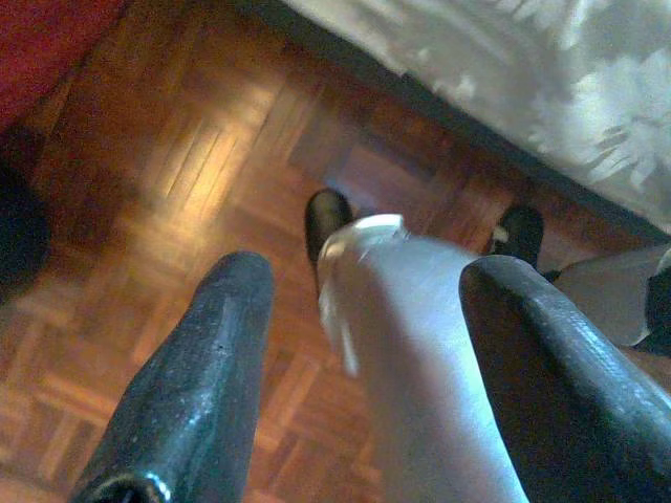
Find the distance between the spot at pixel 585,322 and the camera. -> 70 millimetres.
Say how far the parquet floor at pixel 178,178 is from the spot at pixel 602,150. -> 524 millimetres.
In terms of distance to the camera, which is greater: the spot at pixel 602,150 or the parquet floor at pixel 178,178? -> The parquet floor at pixel 178,178.
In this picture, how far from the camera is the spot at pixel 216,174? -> 615 millimetres.
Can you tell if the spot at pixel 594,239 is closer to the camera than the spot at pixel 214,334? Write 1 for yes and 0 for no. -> 0
